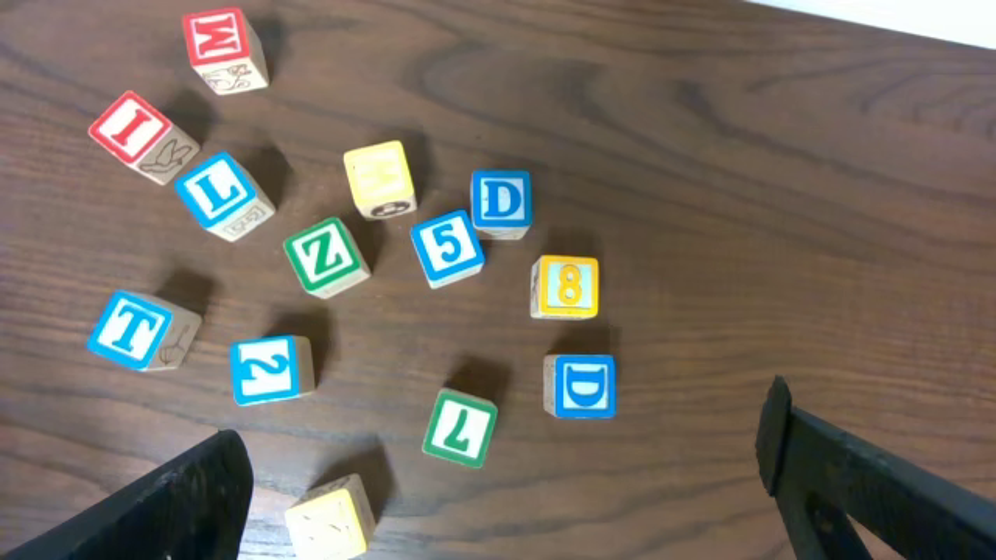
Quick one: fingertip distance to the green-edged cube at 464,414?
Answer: I'd put it at 15.4cm.
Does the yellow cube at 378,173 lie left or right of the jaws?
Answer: Confirmed: left.
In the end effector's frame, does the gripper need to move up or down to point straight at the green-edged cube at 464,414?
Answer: Move the gripper down.
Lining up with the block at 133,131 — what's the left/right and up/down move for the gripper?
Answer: Just 18.1cm to the left and 3.4cm up.
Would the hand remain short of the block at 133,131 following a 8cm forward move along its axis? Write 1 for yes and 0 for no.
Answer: 1
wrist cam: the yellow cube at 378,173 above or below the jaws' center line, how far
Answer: About 1.2cm up.
